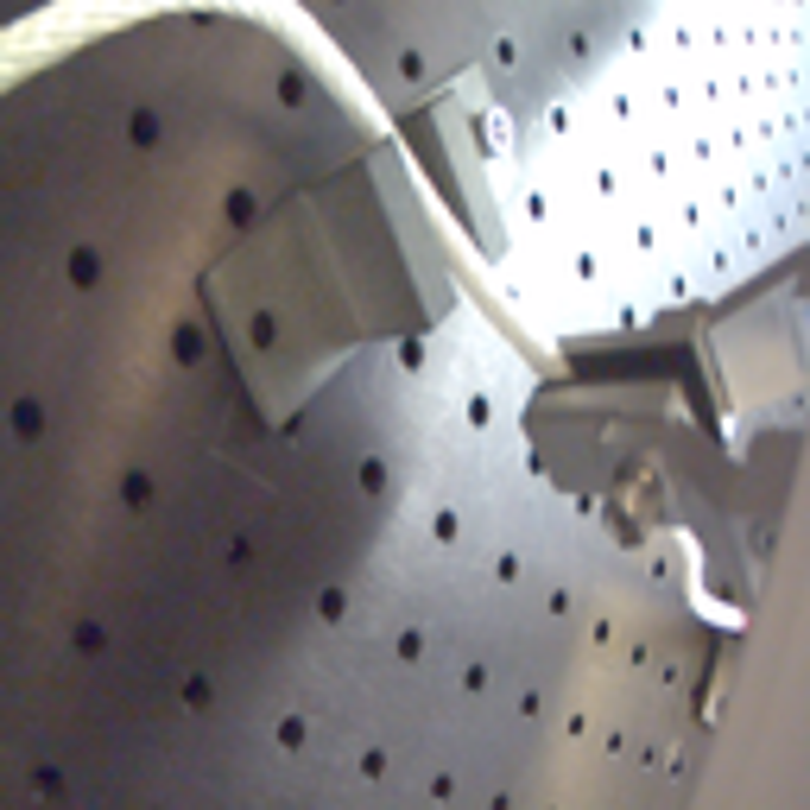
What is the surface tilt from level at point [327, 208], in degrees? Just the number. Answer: 88
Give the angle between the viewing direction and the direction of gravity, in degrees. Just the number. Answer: 35
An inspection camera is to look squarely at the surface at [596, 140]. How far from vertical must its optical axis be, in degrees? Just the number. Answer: 0
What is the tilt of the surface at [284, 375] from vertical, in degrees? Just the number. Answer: 88
